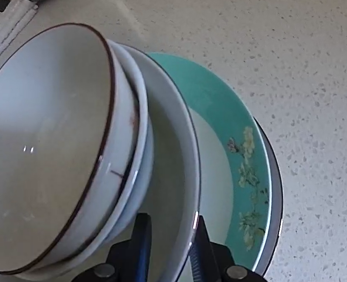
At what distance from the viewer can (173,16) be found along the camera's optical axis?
0.798ft

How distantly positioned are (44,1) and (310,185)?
49.6 cm

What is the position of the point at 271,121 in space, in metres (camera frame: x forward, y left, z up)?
(0.174, -0.069, 0.014)

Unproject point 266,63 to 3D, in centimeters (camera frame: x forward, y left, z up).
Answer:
(19.2, -7.4, 6.2)

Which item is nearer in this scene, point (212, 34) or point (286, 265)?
point (286, 265)

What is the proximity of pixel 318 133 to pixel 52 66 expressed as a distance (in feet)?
0.571

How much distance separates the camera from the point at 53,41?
0.396ft

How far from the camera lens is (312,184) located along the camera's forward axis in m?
0.151

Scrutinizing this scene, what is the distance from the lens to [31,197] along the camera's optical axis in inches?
5.24

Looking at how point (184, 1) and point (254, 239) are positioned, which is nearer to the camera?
point (254, 239)

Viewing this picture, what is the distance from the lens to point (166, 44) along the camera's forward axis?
0.234 metres

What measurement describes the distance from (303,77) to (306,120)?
0.118 ft

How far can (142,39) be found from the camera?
248mm

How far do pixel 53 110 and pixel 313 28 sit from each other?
213 mm

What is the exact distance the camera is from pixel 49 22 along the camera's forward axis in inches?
13.60

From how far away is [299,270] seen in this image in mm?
135

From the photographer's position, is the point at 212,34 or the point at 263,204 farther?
the point at 212,34
